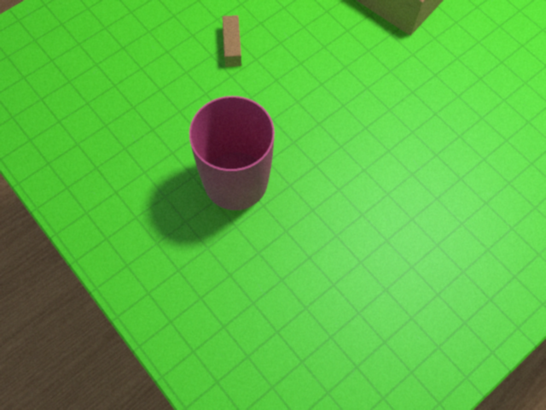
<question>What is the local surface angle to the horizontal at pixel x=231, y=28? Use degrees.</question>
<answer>0</answer>
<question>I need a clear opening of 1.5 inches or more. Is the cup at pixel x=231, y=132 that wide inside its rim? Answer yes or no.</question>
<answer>yes</answer>
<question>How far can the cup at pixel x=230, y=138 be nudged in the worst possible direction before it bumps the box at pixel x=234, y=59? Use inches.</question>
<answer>3.9</answer>
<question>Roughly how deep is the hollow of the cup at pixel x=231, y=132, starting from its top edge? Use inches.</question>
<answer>3.7</answer>
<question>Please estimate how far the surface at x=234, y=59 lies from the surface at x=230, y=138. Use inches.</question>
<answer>4.0</answer>
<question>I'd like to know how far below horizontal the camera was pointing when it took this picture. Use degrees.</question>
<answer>67</answer>
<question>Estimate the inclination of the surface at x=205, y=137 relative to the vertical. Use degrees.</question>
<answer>2</answer>
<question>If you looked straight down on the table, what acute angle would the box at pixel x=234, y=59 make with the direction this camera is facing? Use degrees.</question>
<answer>7</answer>
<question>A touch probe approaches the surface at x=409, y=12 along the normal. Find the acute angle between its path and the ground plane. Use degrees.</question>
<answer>0</answer>
